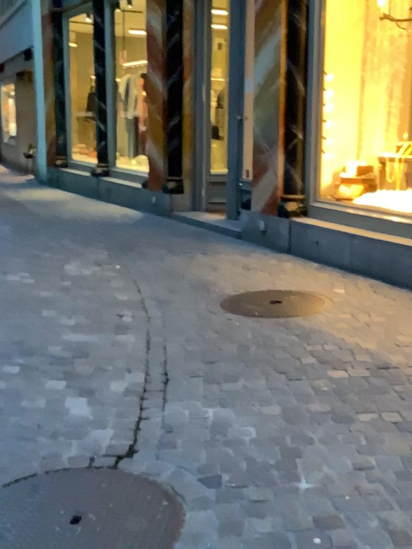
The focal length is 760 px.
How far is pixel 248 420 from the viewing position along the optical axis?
326cm

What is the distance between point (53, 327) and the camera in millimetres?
4467

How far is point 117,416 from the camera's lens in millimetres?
3321

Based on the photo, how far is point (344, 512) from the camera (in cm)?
253

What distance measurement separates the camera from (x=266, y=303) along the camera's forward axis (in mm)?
4926

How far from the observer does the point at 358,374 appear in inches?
147

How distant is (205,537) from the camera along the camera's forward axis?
2.43m

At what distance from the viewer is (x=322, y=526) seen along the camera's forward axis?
245 cm

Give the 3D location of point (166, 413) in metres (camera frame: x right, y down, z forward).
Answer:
(-0.17, 0.61, 3.35)

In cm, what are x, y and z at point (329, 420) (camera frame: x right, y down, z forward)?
(52, 62, 323)

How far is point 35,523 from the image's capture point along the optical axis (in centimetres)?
252
